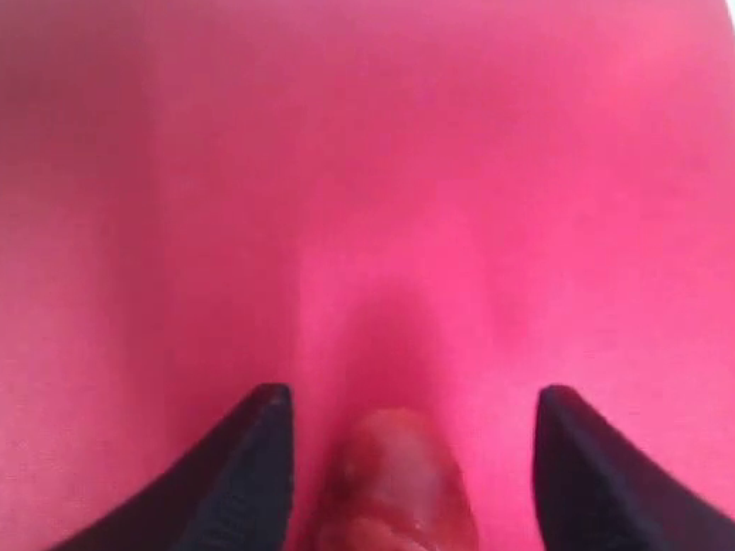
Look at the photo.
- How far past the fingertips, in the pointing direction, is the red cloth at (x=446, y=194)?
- 4.2 centimeters.
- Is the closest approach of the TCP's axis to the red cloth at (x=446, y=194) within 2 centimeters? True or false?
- False.
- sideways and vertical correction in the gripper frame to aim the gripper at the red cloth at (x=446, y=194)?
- Right: 0.7 centimeters / up: 3.1 centimeters.
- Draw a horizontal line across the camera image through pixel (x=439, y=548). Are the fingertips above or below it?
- Above.
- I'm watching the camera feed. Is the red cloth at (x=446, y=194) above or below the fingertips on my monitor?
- Above.
